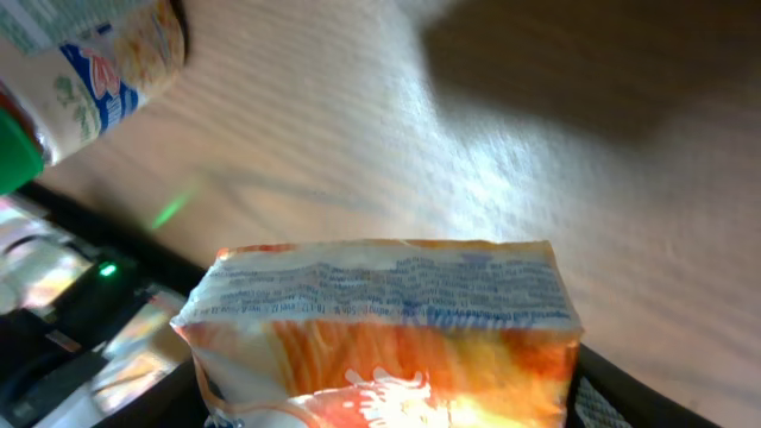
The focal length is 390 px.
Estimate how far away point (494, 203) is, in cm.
13.3
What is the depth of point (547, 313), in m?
0.061
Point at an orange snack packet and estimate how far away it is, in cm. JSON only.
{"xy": [363, 333], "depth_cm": 6.2}
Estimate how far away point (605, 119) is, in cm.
9.6
